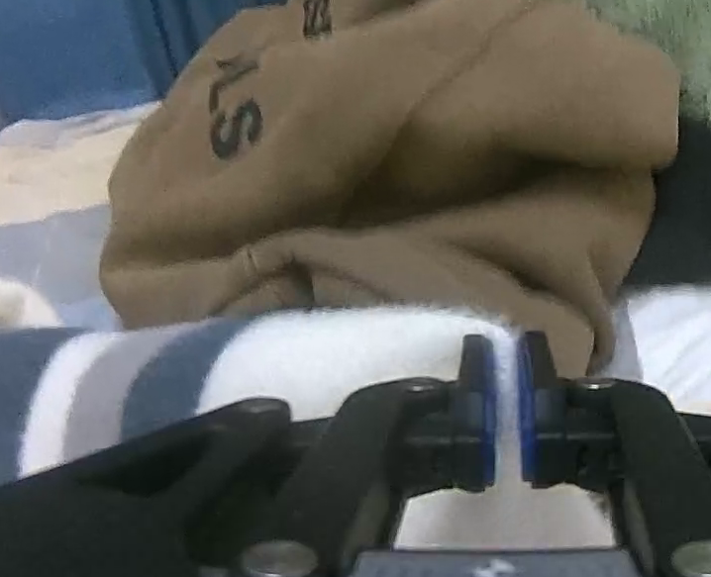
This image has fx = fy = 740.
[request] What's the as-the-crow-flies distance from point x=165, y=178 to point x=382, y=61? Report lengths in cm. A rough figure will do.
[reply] 16 cm
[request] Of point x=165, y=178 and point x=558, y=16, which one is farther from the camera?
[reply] point x=165, y=178
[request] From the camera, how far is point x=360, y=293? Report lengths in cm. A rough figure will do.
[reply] 31 cm
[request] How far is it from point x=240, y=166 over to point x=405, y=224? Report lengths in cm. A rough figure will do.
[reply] 10 cm
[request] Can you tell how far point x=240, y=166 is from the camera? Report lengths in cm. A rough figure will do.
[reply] 39 cm
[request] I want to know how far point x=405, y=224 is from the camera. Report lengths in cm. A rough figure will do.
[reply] 35 cm
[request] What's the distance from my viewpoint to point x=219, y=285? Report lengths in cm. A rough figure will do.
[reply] 36 cm
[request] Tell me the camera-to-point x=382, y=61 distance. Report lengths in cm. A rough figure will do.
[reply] 34 cm
